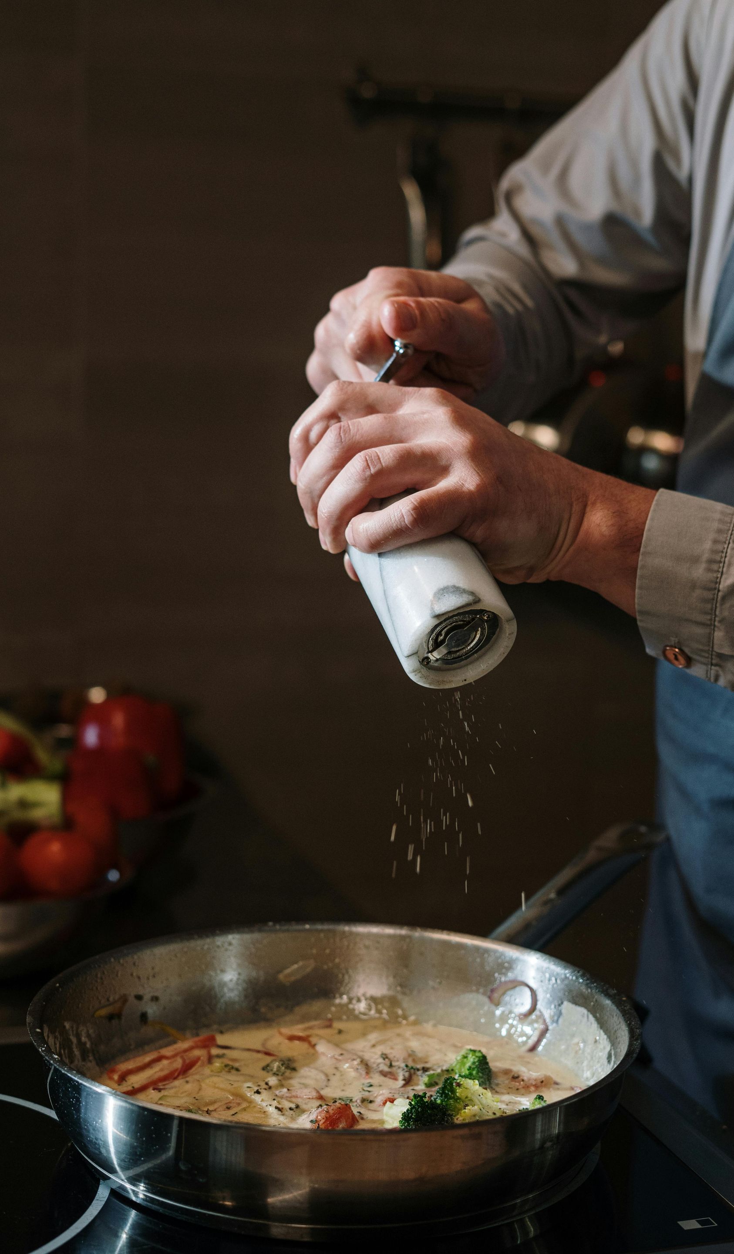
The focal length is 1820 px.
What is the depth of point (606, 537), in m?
0.936
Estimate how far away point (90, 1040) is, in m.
0.946
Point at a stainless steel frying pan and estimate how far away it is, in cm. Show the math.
Pixel: (329, 1159)
Edge pixels: (53, 1079), (625, 1069)
Size in the image = sqrt((625 - 53)^2 + (1079 - 1069)^2) = 572 px
Real size: about 25.5 cm
Distance = focal length * real size / size in the image = 1820 * 25.5 / 572 = 81.1 cm
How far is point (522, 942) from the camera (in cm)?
100.1
